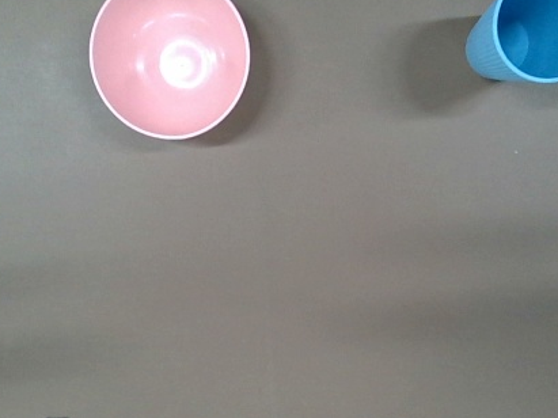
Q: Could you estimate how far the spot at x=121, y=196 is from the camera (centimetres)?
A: 51.2 cm
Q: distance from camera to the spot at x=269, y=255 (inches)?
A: 20.2 in
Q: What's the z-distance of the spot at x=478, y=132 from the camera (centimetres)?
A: 49.2 cm
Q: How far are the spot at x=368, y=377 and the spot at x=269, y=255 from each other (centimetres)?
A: 16.1 cm
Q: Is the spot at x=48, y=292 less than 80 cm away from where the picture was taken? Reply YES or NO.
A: YES
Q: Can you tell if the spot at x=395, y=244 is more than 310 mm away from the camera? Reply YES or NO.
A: YES
